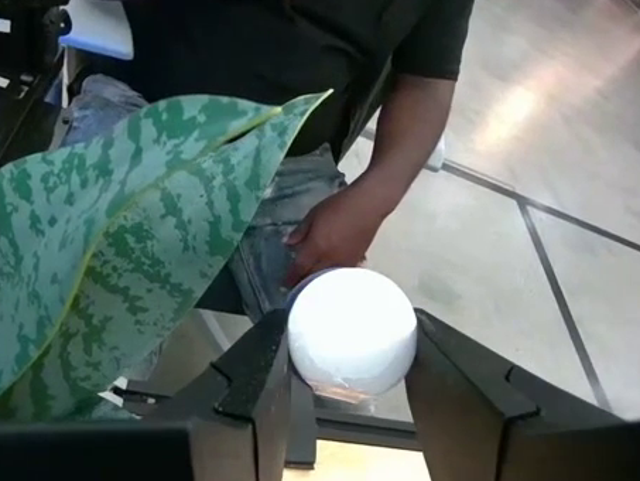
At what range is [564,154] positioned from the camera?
3274mm

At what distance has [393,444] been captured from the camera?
1.066 feet

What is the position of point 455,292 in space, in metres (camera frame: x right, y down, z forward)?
(0.539, 0.207, 1.846)

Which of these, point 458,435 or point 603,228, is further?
point 603,228

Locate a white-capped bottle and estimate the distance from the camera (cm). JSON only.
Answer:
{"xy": [351, 331], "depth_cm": 9.2}

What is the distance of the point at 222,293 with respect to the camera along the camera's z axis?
678 millimetres

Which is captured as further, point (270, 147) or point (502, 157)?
point (502, 157)

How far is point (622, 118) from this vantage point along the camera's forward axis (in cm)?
438.7

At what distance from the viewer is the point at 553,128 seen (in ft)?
11.40

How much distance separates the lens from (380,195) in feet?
2.15

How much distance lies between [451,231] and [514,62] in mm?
2691

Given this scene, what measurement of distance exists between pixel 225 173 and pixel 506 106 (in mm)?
3613

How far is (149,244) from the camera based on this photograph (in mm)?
119

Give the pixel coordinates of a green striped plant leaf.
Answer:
(101, 234)

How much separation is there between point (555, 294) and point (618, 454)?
2389mm

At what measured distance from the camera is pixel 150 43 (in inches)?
23.88

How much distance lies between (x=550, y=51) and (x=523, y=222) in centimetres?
312.5

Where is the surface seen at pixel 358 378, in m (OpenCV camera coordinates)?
(0.007, 0.027, 0.090)
